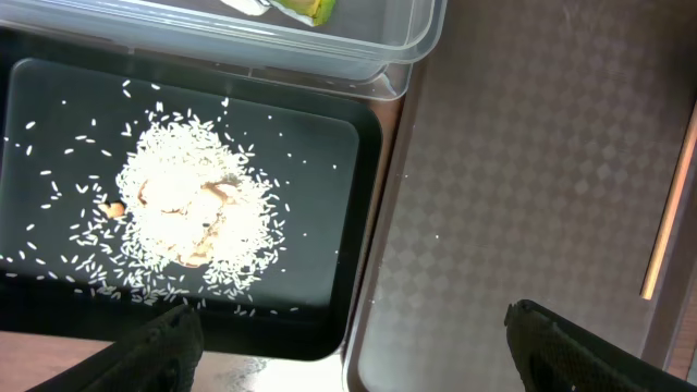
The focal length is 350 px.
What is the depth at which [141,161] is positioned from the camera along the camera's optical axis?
0.845ft

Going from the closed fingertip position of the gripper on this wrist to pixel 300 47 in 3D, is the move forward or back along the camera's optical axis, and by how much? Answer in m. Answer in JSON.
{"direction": "forward", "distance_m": 0.080}

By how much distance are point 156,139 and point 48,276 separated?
12.9 cm

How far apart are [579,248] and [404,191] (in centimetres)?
17.2

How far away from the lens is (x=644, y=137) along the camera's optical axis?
311 millimetres

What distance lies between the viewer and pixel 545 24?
0.949 ft

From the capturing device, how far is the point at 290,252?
281 mm

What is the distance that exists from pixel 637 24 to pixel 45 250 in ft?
1.663

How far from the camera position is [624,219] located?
0.318 meters

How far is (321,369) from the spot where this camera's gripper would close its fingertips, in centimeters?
22.9

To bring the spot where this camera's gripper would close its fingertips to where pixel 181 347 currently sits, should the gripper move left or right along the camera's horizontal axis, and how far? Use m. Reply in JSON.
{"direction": "left", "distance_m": 0.041}

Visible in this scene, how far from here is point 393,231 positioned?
0.290 meters

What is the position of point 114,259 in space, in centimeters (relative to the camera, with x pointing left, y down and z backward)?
(17.8, 4.8, -26.4)

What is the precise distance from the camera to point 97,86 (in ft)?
0.819

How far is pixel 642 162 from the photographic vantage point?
0.314 meters

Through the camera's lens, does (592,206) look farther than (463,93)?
Yes

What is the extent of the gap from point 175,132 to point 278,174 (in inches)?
3.16

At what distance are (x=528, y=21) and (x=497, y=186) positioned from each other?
138mm

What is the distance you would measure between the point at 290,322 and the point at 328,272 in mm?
51

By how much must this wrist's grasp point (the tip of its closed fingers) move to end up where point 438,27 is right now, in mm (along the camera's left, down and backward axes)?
(-45, -119, -84)

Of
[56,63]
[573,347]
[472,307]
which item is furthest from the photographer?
[472,307]

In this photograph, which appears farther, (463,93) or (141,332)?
(463,93)

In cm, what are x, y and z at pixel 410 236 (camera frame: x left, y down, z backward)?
(-4.8, 3.3, -29.2)

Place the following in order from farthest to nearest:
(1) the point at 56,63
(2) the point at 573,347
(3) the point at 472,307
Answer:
(3) the point at 472,307
(1) the point at 56,63
(2) the point at 573,347

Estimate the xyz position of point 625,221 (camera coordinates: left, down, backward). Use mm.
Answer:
(-249, 23, -318)

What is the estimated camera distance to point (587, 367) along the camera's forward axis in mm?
62
